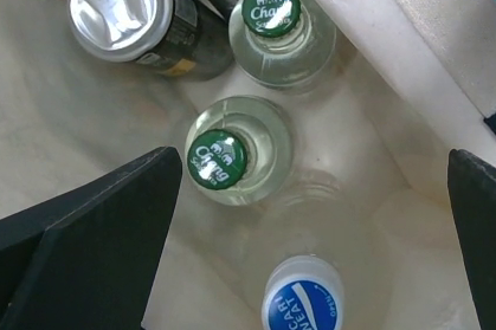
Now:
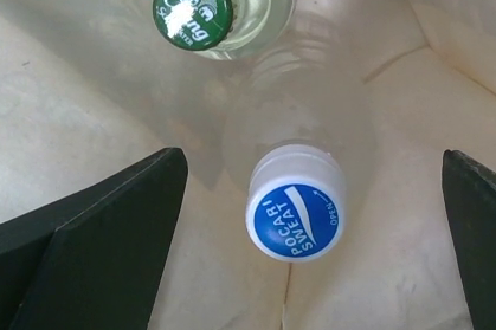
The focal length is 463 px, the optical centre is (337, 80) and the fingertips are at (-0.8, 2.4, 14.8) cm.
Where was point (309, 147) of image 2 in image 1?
[313, 257]
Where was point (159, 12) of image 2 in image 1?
[192, 161]
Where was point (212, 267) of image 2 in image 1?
out of view
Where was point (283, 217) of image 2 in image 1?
[292, 311]
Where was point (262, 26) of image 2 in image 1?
[270, 173]
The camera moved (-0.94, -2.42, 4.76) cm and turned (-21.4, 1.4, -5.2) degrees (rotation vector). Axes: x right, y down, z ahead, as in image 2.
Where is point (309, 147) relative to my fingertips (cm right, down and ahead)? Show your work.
Same point in image 1: (313, 257)
Lens distortion: small
With the camera's turn undone = (313, 257) rotated by (21.4, -1.4, 5.2) degrees = (296, 73)
Parallax in y = 73 - 147 = -74 px
Pixels from centre = 73 - 80 = -7 px
Depth = (focal length * move down - pixels from centre * move ahead) / parallax = (463 * (-2.42) - (-7) * 4.76) / (-74) = (-1120.46 - (-33.32)) / (-74) = -1087.14 / (-74) = 14.7 cm
Right of the camera = (x - centre x) * depth / focal length = (309 - 337) * 14.7 / 463 = -0.9 cm
Down from the camera = (y - centre y) * depth / focal length = (147 - 80) * 14.7 / 463 = 2.1 cm
Offset = (right, down, depth) - fingertips = (-0.9, 2.1, 14.7) - (-0.8, 2.4, 14.8) = (-0.1, -0.3, -0.1) cm
Between the fingers? yes
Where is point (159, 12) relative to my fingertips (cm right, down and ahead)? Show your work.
Same point in image 1: (192, 161)
Lens distortion: small
With the camera's turn undone = (192, 161) rotated by (21.4, -1.4, 5.2) degrees = (179, -28)
Parallax in y = -28 - 12 = -40 px
Pixels from centre = -28 - 80 = -108 px
Depth = (focal length * move down - pixels from centre * move ahead) / parallax = (463 * (-2.42) - (-108) * 4.76) / (-40) = (-1120.46 - (-514.08)) / (-40) = -606.38 / (-40) = 15.2 cm
Right of the camera = (x - centre x) * depth / focal length = (159 - 337) * 15.2 / 463 = -5.8 cm
Down from the camera = (y - centre y) * depth / focal length = (12 - 80) * 15.2 / 463 = -2.2 cm
Offset = (right, down, depth) - fingertips = (-5.8, -2.2, 15.2) - (-0.8, 2.4, 14.8) = (-5.0, -4.6, 0.4) cm
Between the fingers? no
